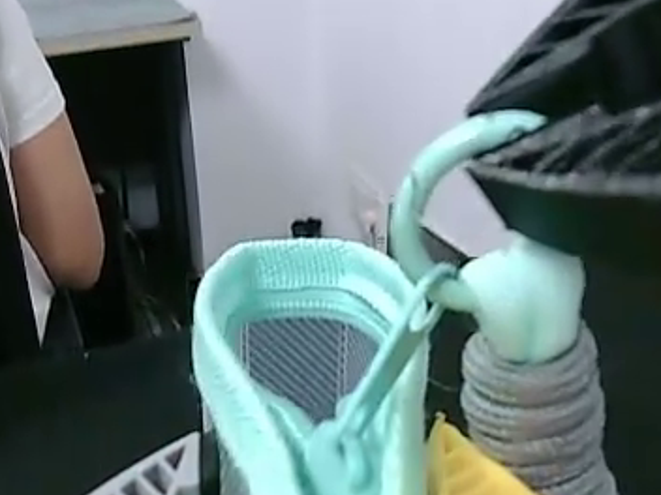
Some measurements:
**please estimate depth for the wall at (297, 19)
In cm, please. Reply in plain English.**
The depth of the wall at (297, 19) is 170.5 cm.

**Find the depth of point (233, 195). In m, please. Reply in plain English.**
From the lens, point (233, 195) is about 1.868 m away.

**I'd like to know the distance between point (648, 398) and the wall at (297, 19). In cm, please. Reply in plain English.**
Taking depth into account, point (648, 398) and the wall at (297, 19) are 135.3 cm apart.

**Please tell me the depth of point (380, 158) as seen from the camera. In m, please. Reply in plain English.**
The depth of point (380, 158) is 1.616 m.

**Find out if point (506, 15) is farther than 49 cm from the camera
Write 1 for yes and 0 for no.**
1

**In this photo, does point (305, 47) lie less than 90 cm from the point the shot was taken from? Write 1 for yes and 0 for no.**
0

